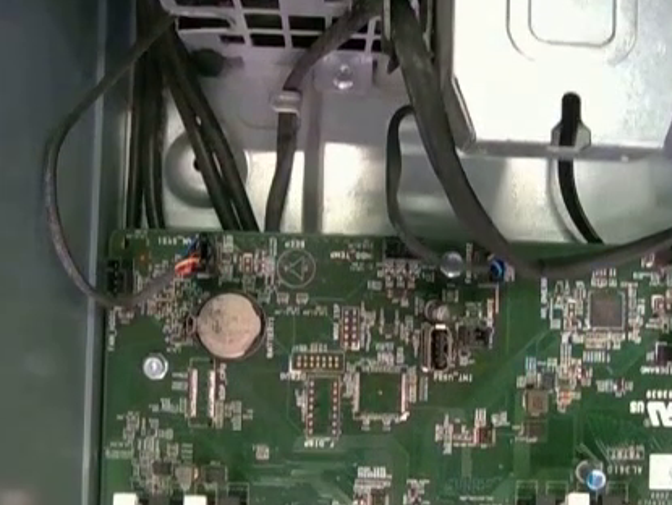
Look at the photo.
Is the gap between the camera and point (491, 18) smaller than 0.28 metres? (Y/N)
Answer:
Y.
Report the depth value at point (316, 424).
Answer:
It's 0.203 metres away.
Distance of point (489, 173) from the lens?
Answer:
The camera is 0.226 metres from point (489, 173).
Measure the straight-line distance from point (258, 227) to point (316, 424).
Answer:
Looks like 0.069 metres.
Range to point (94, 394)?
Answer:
0.200 metres.
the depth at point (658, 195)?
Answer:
Depth: 0.225 metres.
